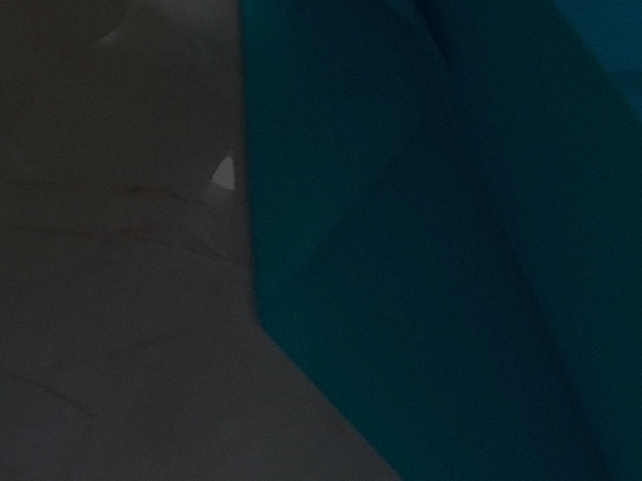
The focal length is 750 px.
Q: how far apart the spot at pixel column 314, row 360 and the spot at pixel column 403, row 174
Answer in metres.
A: 0.031 meters
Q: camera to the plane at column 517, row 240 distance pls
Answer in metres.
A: 0.116 meters
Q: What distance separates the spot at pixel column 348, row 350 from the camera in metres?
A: 0.101 meters
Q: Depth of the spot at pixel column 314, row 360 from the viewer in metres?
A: 0.098 meters
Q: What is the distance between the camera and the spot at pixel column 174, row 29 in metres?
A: 0.099 meters
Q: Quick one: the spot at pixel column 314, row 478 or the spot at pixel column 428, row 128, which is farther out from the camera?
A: The spot at pixel column 428, row 128
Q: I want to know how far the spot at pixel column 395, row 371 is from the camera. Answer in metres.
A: 0.104 meters
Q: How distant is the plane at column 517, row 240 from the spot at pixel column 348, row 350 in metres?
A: 0.034 meters
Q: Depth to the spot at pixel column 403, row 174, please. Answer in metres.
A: 0.112 meters
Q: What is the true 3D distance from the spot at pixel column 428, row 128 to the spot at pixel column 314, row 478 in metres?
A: 0.054 meters
